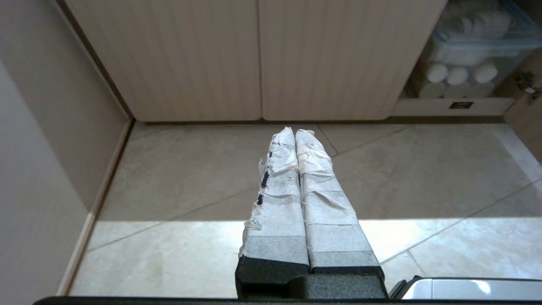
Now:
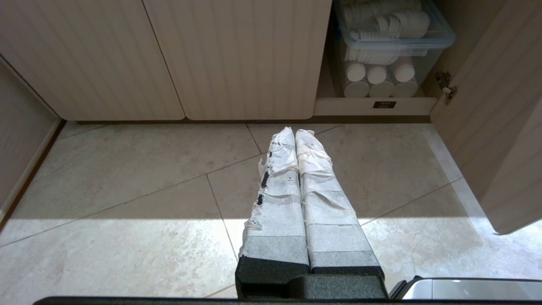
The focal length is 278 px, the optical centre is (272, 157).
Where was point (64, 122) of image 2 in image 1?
[133, 122]
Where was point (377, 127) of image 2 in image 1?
[447, 127]
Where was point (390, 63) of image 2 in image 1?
[476, 64]
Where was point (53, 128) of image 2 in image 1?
[126, 129]
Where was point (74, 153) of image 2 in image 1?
[149, 155]
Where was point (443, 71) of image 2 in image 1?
[523, 72]
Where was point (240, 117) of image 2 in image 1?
[316, 117]
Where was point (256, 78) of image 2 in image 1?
[346, 79]
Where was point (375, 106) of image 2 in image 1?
[452, 106]
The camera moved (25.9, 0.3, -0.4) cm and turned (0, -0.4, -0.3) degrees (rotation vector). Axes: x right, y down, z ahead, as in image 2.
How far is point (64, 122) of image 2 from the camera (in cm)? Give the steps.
In image 1: (133, 122)
Lens distortion: small
Without the rotation = (133, 122) rotated by (0, 0.4, 0.3) degrees = (136, 121)
Parallax in x = 136 - 64 = 72 px
Pixels from centre = 136 - 272 = -136 px
Depth = (focal length * move right - pixels from centre * move ahead) / parallax = (278 * 25.9 - (-136) * (-0.4)) / 72 = (7200.2 - 54.4) / 72 = 7145.8 / 72 = 99.2 cm
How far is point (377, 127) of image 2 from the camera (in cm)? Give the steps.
In image 1: (447, 127)
Lens distortion: small
Without the rotation = (447, 127) rotated by (0, 0.4, 0.3) degrees = (450, 128)
Parallax in x = 450 - 377 = 73 px
Pixels from centre = 450 - 272 = 178 px
Depth = (focal length * move right - pixels from centre * move ahead) / parallax = (278 * 25.9 - 178 * (-0.4)) / 73 = (7200.2 - (-71.2)) / 73 = 7271.4 / 73 = 99.6 cm
